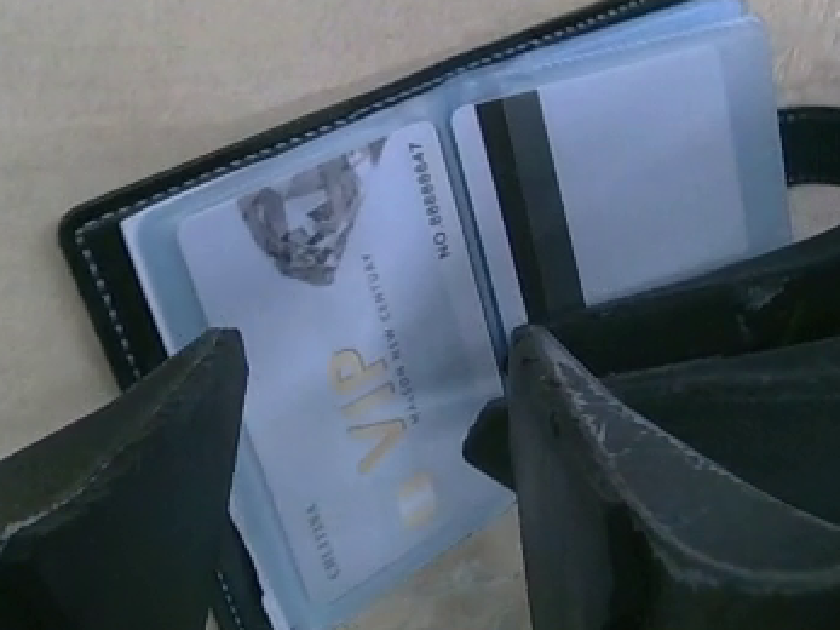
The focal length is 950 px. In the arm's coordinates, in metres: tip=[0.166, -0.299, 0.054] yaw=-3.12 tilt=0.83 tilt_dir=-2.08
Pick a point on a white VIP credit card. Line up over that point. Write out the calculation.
White VIP credit card: pixel (335, 265)
Going straight down, the gripper lands at: (301, 303)
Offset right in the picture ~ 0.007 m
Offset up in the picture ~ 0.007 m
Picture right, in the arm's axes = (cos(yaw), sin(yaw)) = (cos(-3.12), sin(-3.12)) = (-1.000, -0.022)
Picture up, in the arm's axes = (-sin(yaw), cos(yaw)) = (0.022, -1.000)
Move = offset right * picture right + offset up * picture up = 0.007 * (-1.000, -0.022) + 0.007 * (0.022, -1.000) = (-0.007, -0.007) m
New position = tip + move = (0.166, -0.299) + (-0.007, -0.007) = (0.159, -0.306) m
Length of the move = sqrt((-0.007)**2 + (-0.007)**2) = 0.010 m
Already lined up (within 0.02 m)? 0.010 < 0.02, so yes
